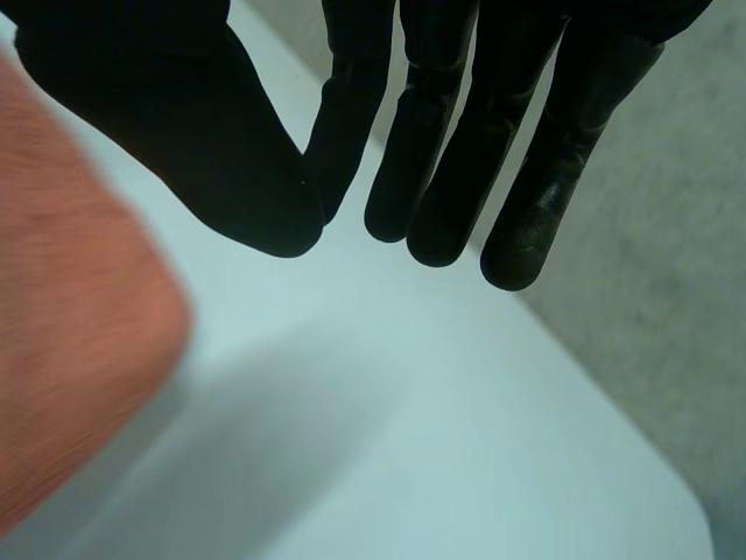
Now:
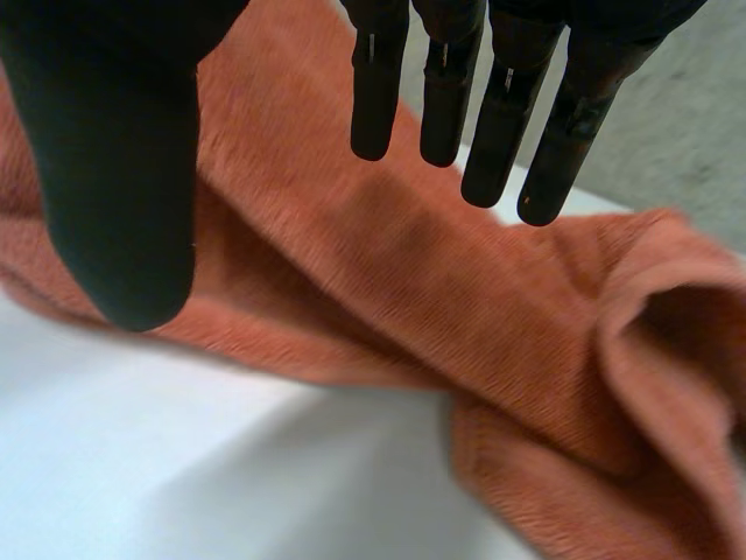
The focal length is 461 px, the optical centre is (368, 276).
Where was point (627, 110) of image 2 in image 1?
hidden
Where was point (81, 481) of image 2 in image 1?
out of view
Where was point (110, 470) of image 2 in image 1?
out of view
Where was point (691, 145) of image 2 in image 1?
hidden
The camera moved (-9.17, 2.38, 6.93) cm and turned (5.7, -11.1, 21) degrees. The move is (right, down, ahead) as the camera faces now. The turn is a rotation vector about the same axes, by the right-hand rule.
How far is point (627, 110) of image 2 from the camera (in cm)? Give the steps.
In image 1: hidden, so can't triangulate
Estimated depth ≈ 59.1 cm
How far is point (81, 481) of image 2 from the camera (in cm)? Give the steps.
In image 1: out of view, so can't triangulate
Estimated depth ≈ 18.0 cm
